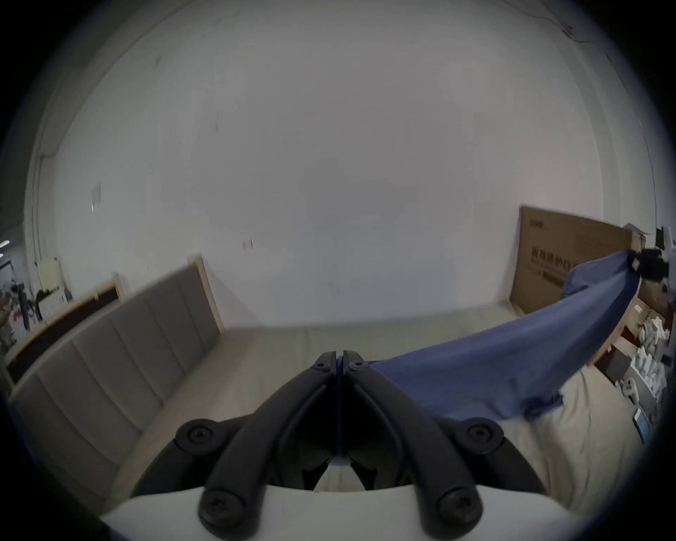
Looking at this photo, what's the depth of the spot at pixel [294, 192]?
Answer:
70.1 cm.
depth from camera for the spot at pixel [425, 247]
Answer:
75.1 cm.
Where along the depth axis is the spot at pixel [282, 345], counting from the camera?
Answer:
73.4 cm.
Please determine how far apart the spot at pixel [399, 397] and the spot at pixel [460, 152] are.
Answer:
90.0 cm.
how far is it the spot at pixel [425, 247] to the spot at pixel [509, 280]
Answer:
55.3 cm.
